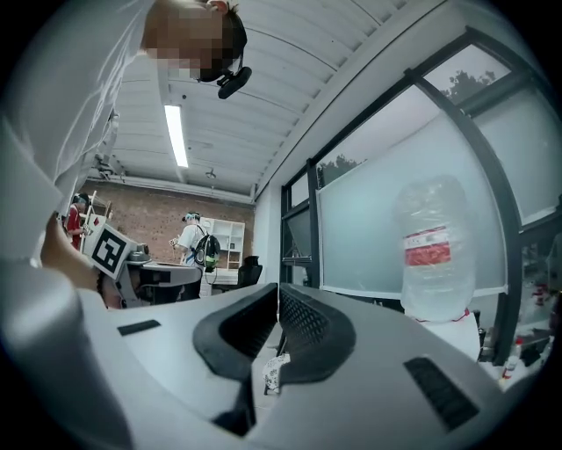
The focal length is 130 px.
**Farther one, the spot at pixel <320, 111> or the spot at pixel <302, 164>?**
The spot at pixel <302, 164>

**Give the depth of the spot at pixel <187, 134> relative to the camera.**
161 cm

**how far apart the spot at pixel <320, 111> and the spot at pixel <338, 264>**
170 cm

**From where this photo was taken, how far away is the spot at pixel <349, 188>?**
127 cm

**how far away is the spot at pixel <205, 182> from the camera in this shot**
295 cm

**How much is the distance from the spot at pixel <187, 134> to the spot at pixel <302, 164>?**
192 cm

**Depth reading at the spot at pixel <203, 109>?**
128 cm

